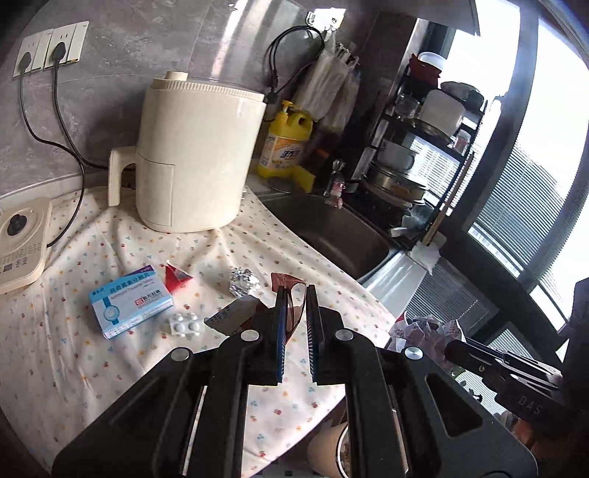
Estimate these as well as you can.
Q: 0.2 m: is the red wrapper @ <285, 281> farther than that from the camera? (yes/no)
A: no
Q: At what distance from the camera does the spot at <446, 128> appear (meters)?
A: 0.49 m
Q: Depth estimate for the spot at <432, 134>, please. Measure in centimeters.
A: 54 cm
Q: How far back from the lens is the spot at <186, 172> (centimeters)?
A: 30 cm
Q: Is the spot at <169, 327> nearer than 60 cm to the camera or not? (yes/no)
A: yes
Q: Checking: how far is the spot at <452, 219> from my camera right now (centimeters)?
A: 68 cm
